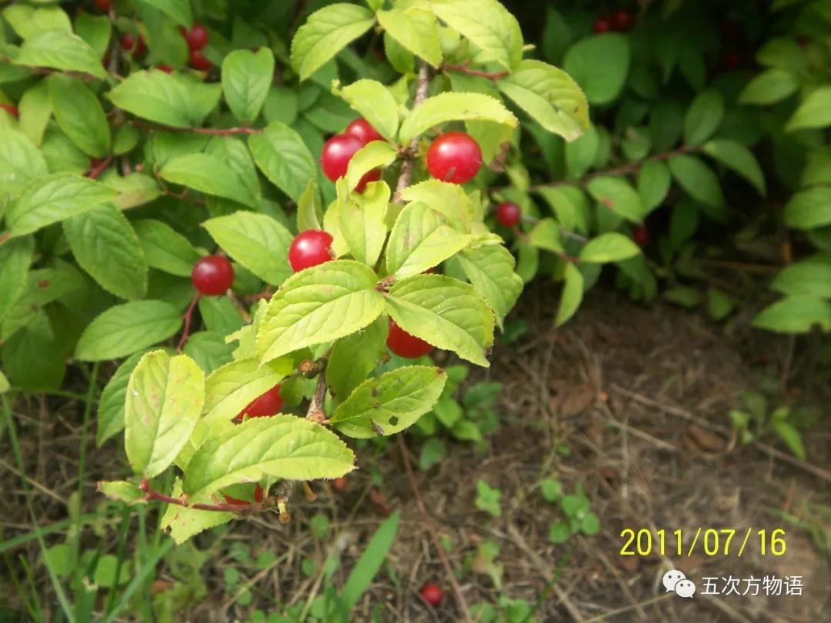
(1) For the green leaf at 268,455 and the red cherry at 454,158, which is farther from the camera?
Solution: The red cherry.
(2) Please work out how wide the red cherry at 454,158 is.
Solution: 13 mm.
